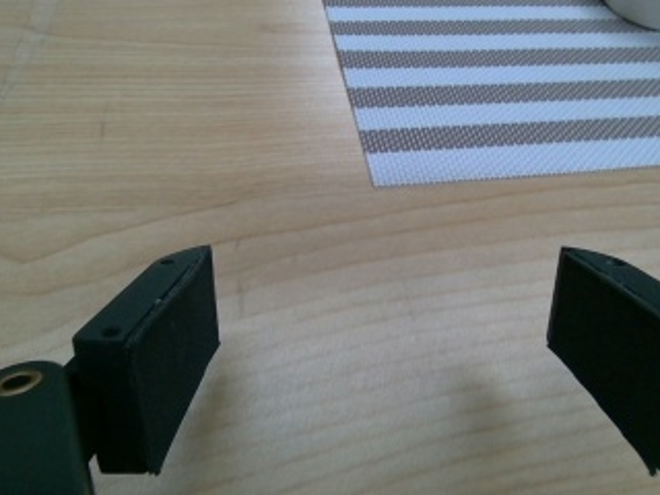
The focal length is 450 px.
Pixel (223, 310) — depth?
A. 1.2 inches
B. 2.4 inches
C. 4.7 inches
C

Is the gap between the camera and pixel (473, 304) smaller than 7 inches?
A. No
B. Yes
B

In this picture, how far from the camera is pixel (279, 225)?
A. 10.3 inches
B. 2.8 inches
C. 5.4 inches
C

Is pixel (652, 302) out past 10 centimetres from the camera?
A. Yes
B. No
B

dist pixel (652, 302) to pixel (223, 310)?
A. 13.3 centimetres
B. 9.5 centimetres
B

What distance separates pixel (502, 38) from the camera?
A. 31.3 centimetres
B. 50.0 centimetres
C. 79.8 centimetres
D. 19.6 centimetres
D

